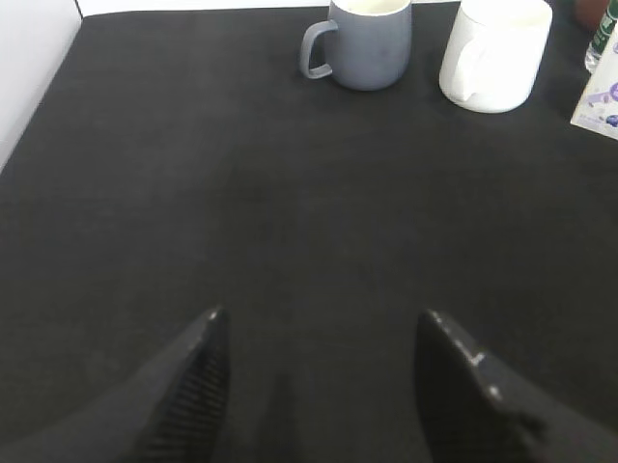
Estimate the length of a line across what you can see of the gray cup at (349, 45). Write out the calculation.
Actual size ≈ 10.9 cm
Opposite edges: (301, 45), (410, 45)
Apparent size = 410 - 301 = 109 px
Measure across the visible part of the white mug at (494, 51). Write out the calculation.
Actual size ≈ 8.7 cm
Opposite edges: (449, 38), (539, 64)
Apparent size = √((539 - 449)² + (64 - 38)²) = 94 px
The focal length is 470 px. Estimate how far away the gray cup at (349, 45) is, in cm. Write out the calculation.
Distance from the camera = focal length × actual size / apparent size = 470 × 10.9 / 109 = 47.0 cm
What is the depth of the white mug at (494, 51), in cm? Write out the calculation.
Distance from the camera = focal length × actual size / apparent size = 470 × 8.7 / 94 = 43.5 cm
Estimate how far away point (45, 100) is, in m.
0.50
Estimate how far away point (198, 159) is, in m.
0.43
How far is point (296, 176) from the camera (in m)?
0.41
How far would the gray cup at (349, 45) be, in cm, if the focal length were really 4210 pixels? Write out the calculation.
Distance from the camera = focal length × actual size / apparent size = 4210 × 10.9 / 109 = 421.0 cm
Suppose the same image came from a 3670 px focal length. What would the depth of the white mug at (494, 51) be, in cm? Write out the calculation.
Distance from the camera = focal length × actual size / apparent size = 3670 × 8.7 / 94 = 339.7 cm
